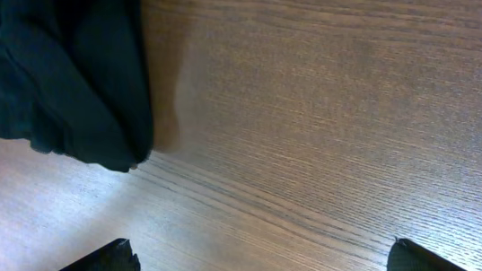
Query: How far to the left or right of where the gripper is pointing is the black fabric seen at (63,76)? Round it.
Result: left 7 inches
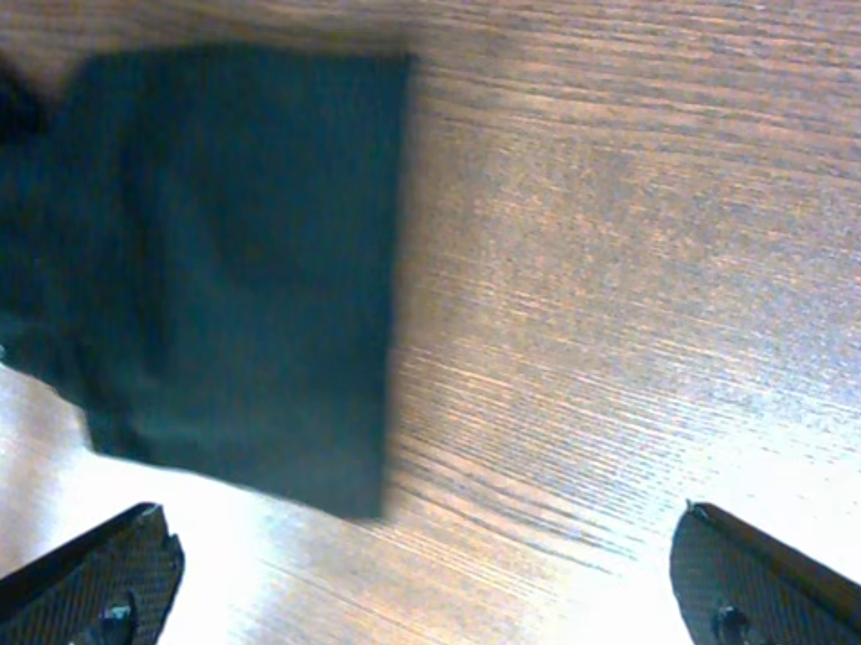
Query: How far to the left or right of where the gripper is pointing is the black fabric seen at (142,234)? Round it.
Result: left 6 inches
